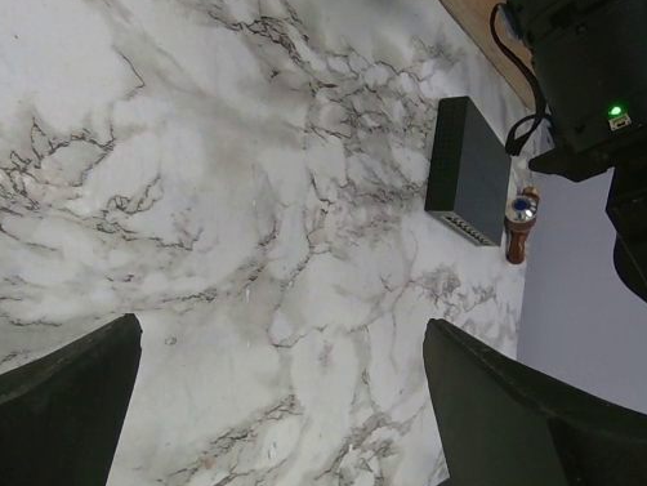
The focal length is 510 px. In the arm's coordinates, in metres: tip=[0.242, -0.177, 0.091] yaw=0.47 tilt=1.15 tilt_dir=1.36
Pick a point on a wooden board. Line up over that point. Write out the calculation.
Wooden board: pixel (469, 4)
Spot straight below the gripper: (120, 306)
Gap right in the image ≈ 0.342 m
Gap up in the image ≈ 0.222 m
Image right, in the arm's axes = (cos(yaw), sin(yaw)) = (cos(0.47), sin(0.47)) = (0.892, 0.453)
Image up, in the arm's axes = (-sin(yaw), cos(yaw)) = (-0.453, 0.892)
Move = gap right * image right + gap up * image up = 0.342 * (0.892, 0.453) + 0.222 * (-0.453, 0.892) = (0.204, 0.353) m
New position = tip + move = (0.242, -0.177) + (0.204, 0.353) = (0.446, 0.176) m
Length of the move = sqrt(0.204^2 + 0.353^2) = 0.408 m
Lined up before the move (within 0.02 m)? 0.408 >= 0.02, so no
